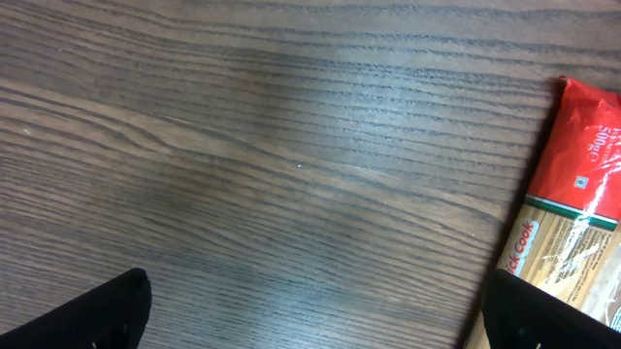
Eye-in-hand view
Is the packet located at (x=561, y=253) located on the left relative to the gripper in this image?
nope
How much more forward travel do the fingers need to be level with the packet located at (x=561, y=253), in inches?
The packet located at (x=561, y=253) is 2.4 in ahead.
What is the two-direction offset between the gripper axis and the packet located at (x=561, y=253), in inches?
It's 5.2 in to the right and 1.5 in down.
